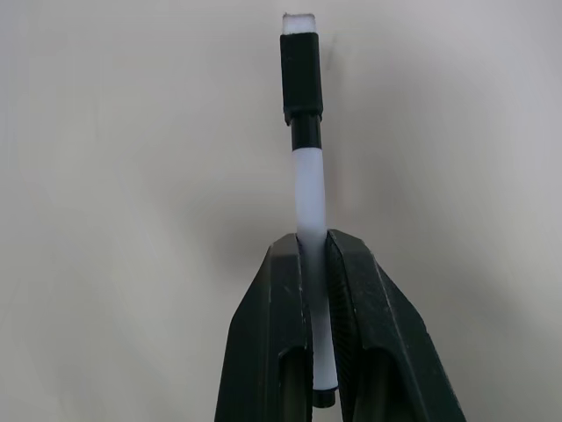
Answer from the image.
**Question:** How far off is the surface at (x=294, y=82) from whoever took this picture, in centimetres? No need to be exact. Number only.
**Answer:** 9

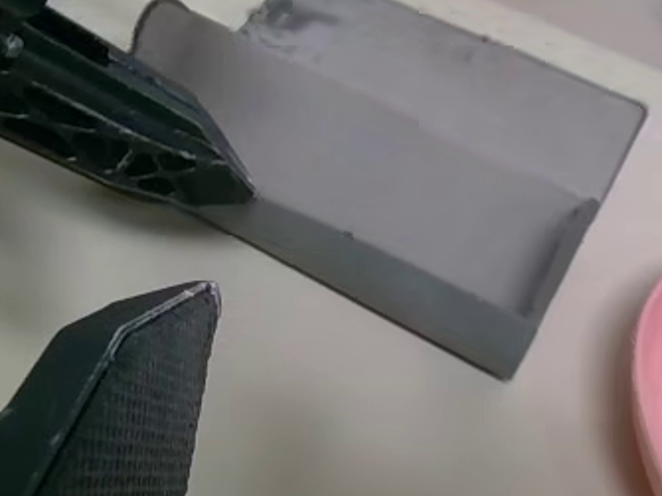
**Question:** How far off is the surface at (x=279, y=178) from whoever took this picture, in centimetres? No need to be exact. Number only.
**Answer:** 25

